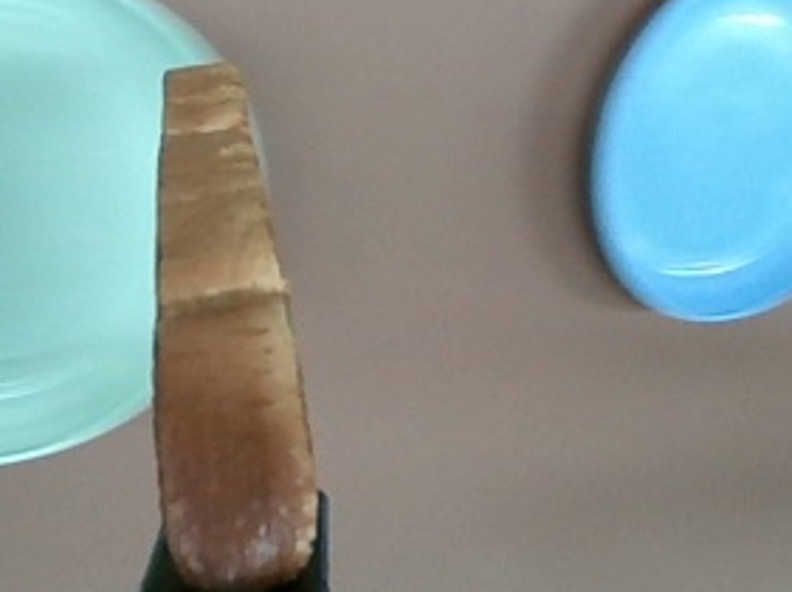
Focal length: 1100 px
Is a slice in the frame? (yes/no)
Yes.

